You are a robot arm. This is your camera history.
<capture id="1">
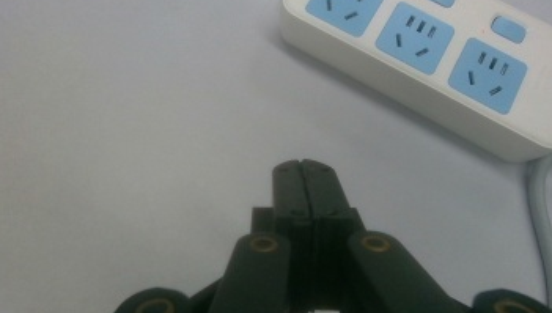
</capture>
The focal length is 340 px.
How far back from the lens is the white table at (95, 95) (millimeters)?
Around 198 mm
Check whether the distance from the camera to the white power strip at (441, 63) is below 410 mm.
Yes
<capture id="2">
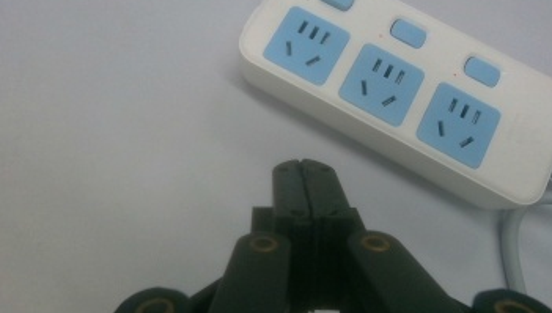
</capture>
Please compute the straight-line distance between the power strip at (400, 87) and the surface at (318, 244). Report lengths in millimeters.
Around 117 mm
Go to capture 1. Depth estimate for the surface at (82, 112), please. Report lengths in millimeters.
Around 194 mm
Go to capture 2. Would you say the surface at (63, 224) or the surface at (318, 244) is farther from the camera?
The surface at (63, 224)
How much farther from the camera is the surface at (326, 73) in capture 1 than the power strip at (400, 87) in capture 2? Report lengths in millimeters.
38 mm
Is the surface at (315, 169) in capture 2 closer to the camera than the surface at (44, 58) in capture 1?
Yes
